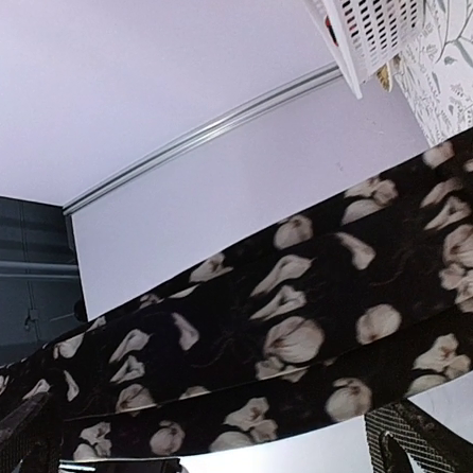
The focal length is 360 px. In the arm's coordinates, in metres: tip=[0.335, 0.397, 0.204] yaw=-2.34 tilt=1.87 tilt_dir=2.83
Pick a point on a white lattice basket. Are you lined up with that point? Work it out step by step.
White lattice basket: pixel (373, 12)
Where the gripper would land if it went straight down: (214, 411)
Gap right in the picture ≈ 0.069 m
Gap up in the picture ≈ -0.261 m, ignoring height (the point only appears above the landing spot because of the viewpoint)
Picture right, in the arm's axes = (cos(yaw), sin(yaw)) = (cos(-2.34), sin(-2.34)) = (-0.696, -0.718)
Picture up, in the arm's axes = (-sin(yaw), cos(yaw)) = (0.718, -0.696)
Move = gap right * picture right + gap up * picture up = 0.069 * (-0.696, -0.718) + (-0.261) * (0.718, -0.696) = (-0.235, 0.132) m
New position = tip + move = (0.335, 0.397) + (-0.235, 0.132) = (0.100, 0.529) m
Length of the move = sqrt((-0.235)^2 + 0.132^2) = 0.270 m
Lined up (within 0.02 m)? 0.270 >= 0.02, so no
